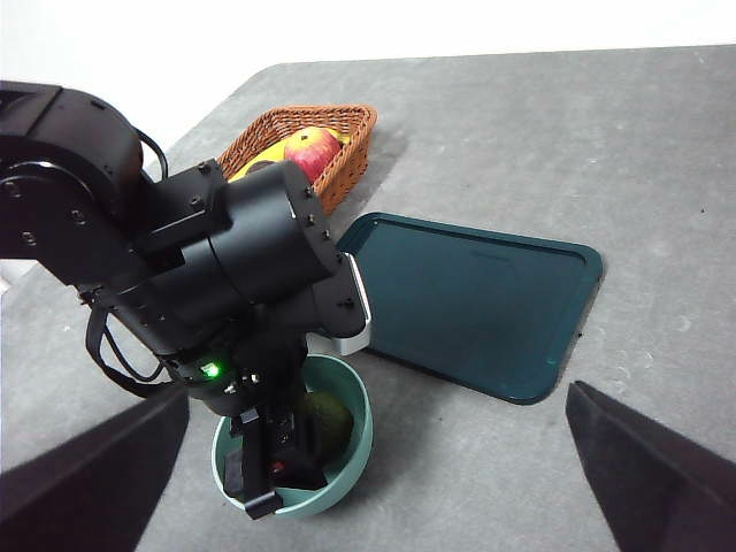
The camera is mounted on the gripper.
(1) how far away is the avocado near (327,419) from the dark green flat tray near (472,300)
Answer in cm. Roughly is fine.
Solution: 17 cm
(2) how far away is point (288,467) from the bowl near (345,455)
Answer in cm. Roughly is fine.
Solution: 8 cm
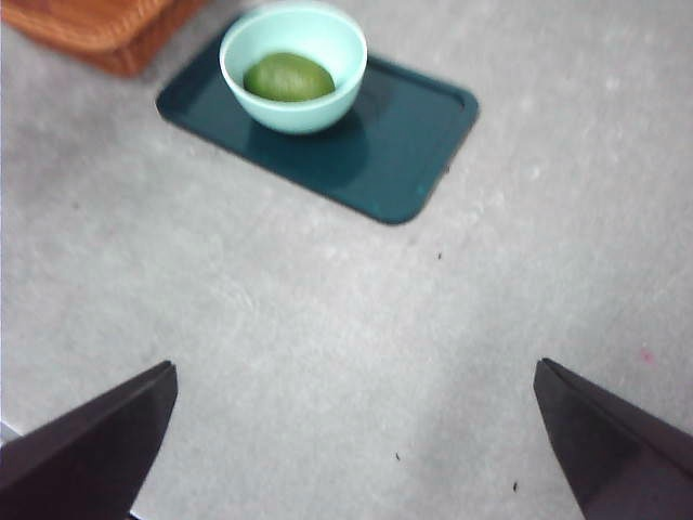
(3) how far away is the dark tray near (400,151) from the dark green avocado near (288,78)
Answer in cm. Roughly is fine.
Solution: 11 cm
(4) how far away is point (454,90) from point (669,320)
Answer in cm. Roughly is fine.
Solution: 26 cm
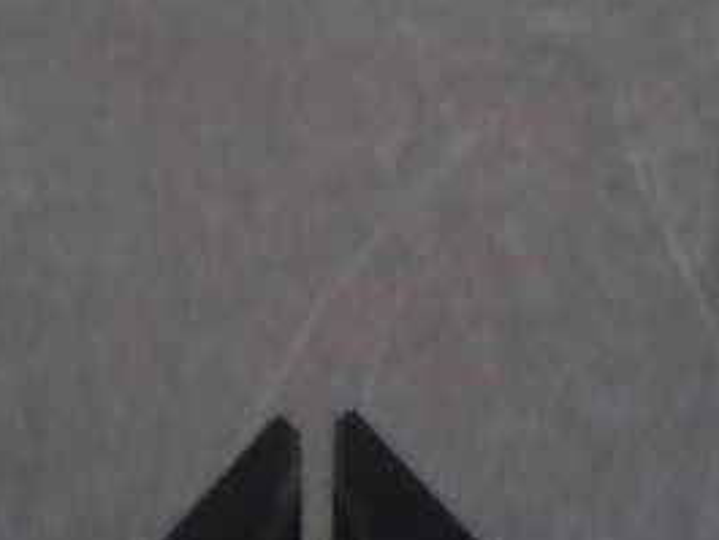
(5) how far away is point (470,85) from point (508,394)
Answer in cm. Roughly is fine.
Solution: 22 cm
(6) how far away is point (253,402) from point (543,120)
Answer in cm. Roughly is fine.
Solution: 22 cm
